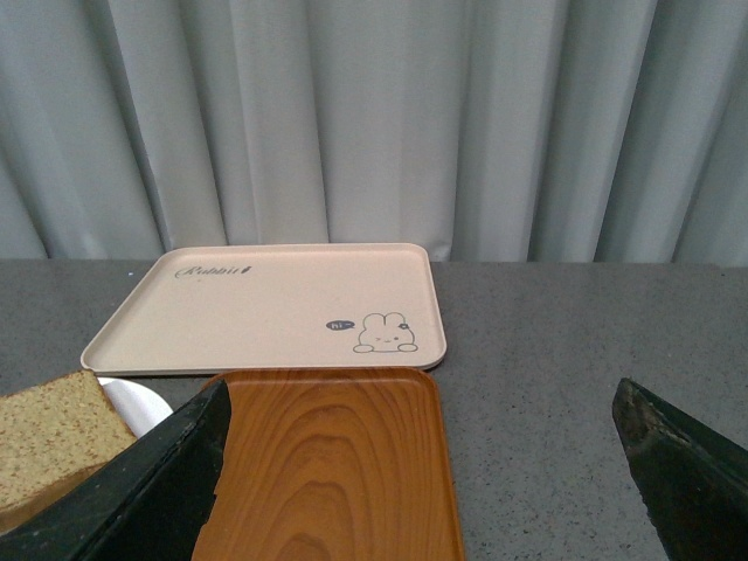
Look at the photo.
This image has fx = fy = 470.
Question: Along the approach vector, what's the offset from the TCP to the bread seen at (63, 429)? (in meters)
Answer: 0.159 meters

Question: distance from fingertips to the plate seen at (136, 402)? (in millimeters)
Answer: 368 millimeters

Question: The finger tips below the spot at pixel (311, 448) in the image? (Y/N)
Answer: N

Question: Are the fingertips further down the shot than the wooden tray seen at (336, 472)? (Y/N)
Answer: N

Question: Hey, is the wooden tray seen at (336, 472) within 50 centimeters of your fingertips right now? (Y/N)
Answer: Y

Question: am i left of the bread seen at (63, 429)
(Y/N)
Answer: N

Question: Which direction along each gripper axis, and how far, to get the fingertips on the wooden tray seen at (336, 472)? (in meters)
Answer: left: 0.039 meters, down: 0.238 meters and forward: 0.164 meters

